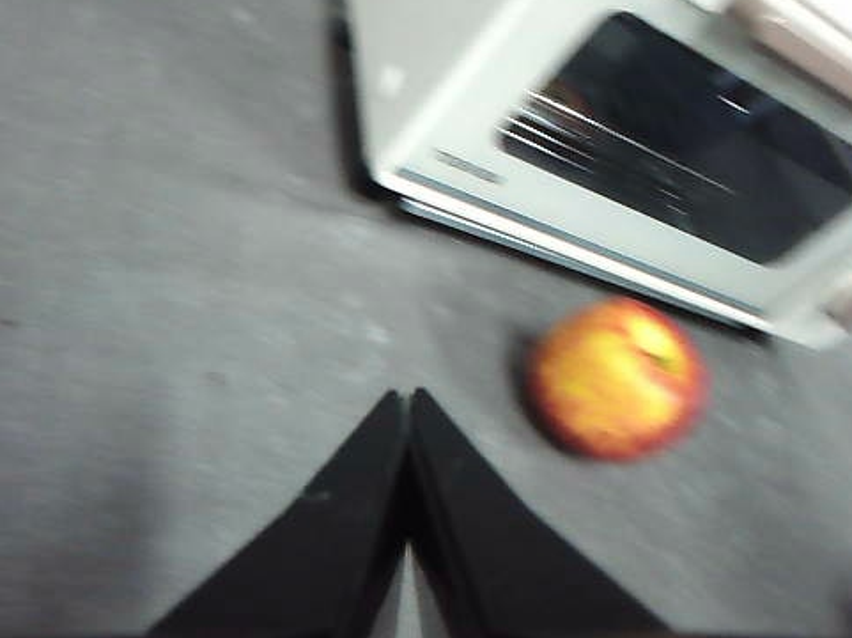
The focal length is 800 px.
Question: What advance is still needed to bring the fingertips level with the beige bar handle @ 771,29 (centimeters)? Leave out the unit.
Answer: 22.8

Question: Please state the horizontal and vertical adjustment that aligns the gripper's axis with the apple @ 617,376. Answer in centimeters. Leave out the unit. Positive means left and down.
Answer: -9.0, 11.7

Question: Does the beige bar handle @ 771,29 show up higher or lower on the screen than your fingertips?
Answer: higher

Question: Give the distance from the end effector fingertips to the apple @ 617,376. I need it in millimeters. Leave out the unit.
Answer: 248

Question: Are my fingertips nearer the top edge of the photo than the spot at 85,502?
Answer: yes

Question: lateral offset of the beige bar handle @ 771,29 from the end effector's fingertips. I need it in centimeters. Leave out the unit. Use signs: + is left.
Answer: -14.6

